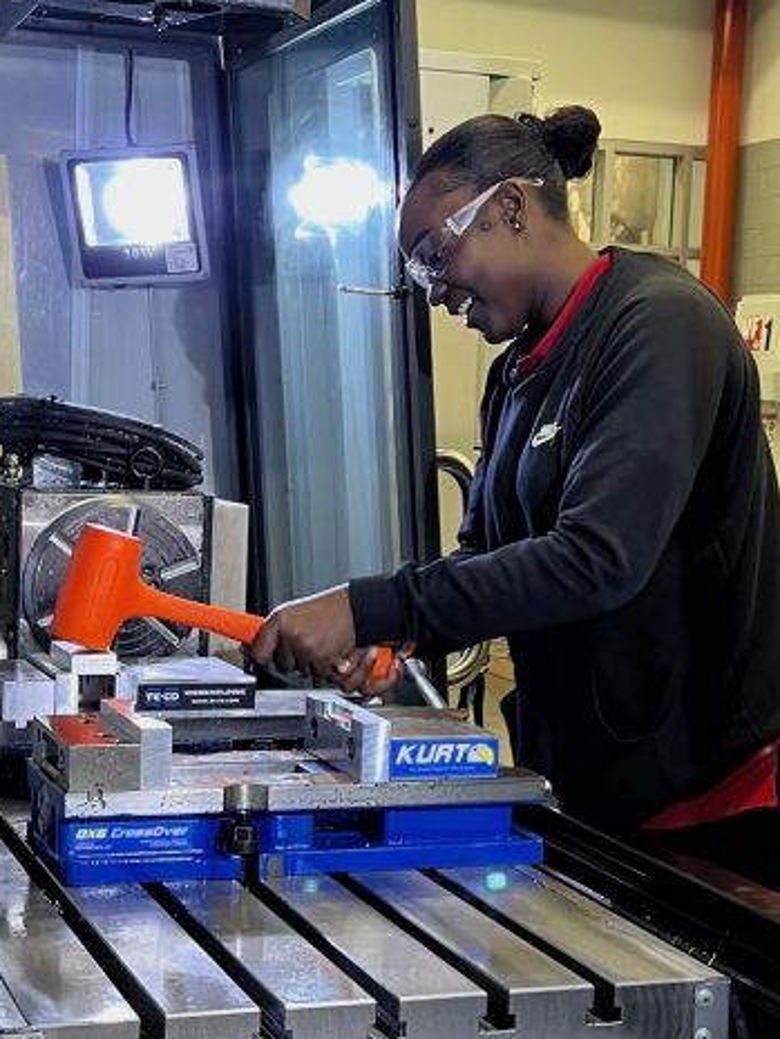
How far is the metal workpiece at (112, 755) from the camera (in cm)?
134.3
